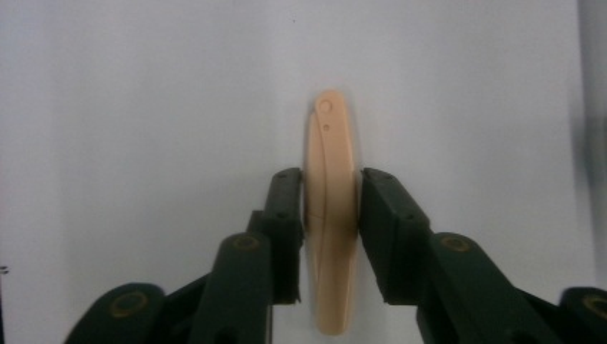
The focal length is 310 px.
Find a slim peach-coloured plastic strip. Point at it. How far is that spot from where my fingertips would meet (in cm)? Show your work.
Where the fingertips would meet: at (327, 190), depth ~ 11.2 cm
Slim peach-coloured plastic strip: at (329, 179), depth ~ 8.9 cm
Forward = object depth - fingertip depth = 8.9 - 11.2 = -2.3 cm
Right of the fingertips ~ -0.1 cm
Down from the fingertips ~ -0.4 cm
Total distance = sqrt(forward**2 + right**2 + down**2) = sqrt((-2.3)**2 + (-0.1)**2 + (-0.4)**2) = 2.3 cm
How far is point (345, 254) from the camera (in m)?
0.091
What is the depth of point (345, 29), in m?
0.110
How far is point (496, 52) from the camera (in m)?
0.111
